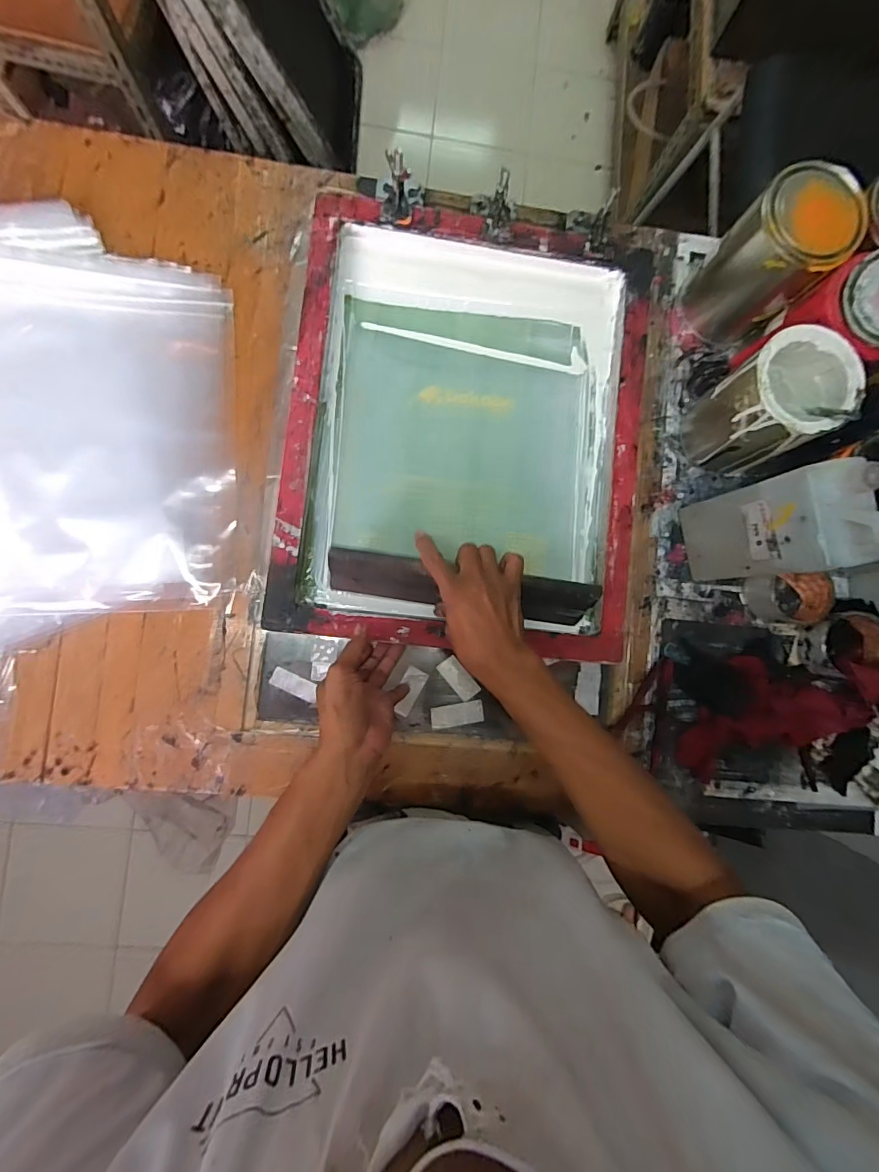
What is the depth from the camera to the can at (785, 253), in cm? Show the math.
Opposite edges: (678, 315), (860, 183)
Physical span across the line of sight ≈ 26.1 cm
Span in the image = √((860 - 678)² + (315 - 183)²) = 225 px
Focal length ≈ 470 px
Distance = focal length × physical span / span in the image = 470 × 26.1 / 225 = 54.5 cm
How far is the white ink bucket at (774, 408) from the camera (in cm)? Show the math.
Opposite edges: (680, 442), (862, 360)
Physical span across the line of sight ≈ 22.8 cm
Span in the image = √((862 - 680)² + (442 - 360)²) = 200 px
Distance = focal length × physical span / span in the image = 470 × 22.8 / 200 = 53.6 cm
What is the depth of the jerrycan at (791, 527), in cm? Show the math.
Opposite edges: (683, 540), (878, 506)
Physical span across the line of sight ≈ 20.5 cm
Span in the image = √((878 - 683)² + (540 - 506)²) = 198 px
Distance = focal length × physical span / span in the image = 470 × 20.5 / 198 = 48.7 cm
